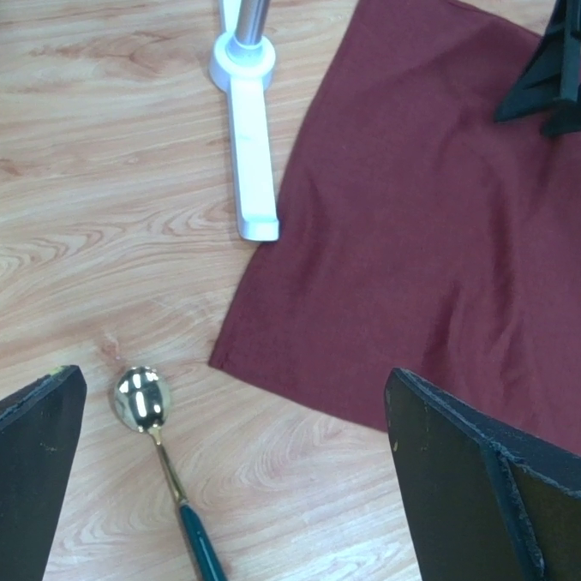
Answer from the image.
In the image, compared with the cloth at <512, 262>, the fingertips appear lower.
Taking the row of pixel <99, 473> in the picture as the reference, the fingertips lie above it.
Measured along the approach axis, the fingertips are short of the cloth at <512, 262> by 28.0 centimetres.
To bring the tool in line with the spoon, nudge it left.
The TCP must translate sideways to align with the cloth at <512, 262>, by 25.0 centimetres right.
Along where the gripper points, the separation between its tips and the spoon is 12.2 centimetres.
